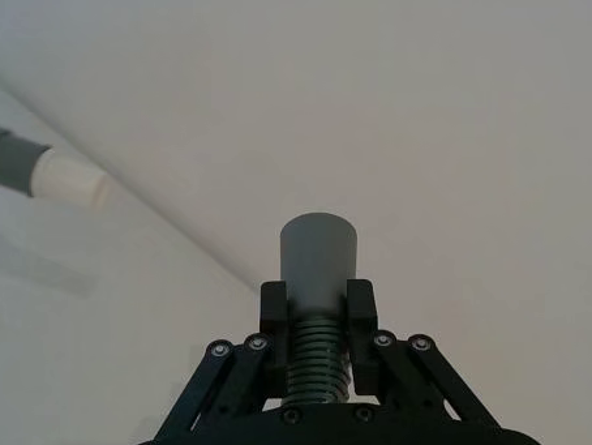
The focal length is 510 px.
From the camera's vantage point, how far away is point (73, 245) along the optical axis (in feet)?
1.403

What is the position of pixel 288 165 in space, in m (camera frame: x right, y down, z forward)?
(-0.007, -0.053, 0.480)

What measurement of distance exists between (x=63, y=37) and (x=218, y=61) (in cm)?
20.4

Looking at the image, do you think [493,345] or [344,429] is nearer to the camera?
[344,429]

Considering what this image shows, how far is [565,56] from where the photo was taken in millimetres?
336

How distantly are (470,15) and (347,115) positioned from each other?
0.121 metres

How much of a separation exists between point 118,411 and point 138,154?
0.332 meters

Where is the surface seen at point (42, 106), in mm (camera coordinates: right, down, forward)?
(-300, -137, 606)

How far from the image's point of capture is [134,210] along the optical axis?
20.52 inches

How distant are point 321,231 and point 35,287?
27.7 centimetres

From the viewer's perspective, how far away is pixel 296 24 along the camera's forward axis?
44.2 cm

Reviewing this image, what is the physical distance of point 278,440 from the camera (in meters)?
0.107

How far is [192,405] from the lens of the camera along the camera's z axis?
13.2 centimetres

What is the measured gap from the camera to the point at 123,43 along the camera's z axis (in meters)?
0.537

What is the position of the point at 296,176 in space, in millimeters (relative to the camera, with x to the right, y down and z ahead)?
(1, -42, 478)

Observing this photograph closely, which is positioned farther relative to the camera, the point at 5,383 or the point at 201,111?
the point at 201,111

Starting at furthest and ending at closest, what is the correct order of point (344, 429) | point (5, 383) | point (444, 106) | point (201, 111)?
point (201, 111) > point (444, 106) > point (5, 383) > point (344, 429)

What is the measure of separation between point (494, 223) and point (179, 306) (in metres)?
0.258

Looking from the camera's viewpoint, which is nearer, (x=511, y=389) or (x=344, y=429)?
(x=344, y=429)

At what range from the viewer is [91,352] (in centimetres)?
33.7

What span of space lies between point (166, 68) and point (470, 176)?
1.048 ft

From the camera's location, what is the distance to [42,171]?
206mm

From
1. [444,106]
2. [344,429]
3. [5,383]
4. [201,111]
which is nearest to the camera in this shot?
[344,429]
